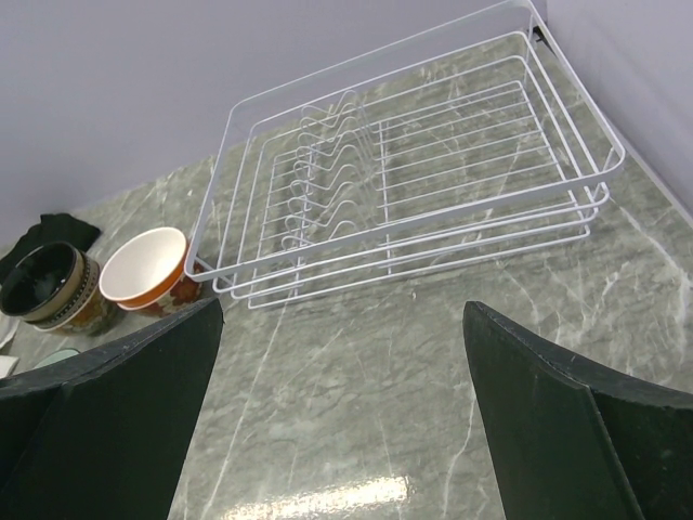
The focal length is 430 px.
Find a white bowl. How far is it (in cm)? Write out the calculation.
Location: (149, 260)
Opposite edges: (112, 299), (180, 231)
Span in pixels = √((180 − 112)² + (299 − 231)²) = 96 px
Actual span ≈ 11.8 cm
Distance from the camera = focal length × actual span / span in pixels = 430 × 11.8 / 96 = 52.9 cm
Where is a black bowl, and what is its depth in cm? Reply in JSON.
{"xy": [41, 273], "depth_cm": 58.5}
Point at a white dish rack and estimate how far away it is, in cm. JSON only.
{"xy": [450, 159], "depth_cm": 54.3}
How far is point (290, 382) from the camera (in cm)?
44.2
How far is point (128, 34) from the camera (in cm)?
61.7
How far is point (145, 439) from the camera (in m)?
0.100
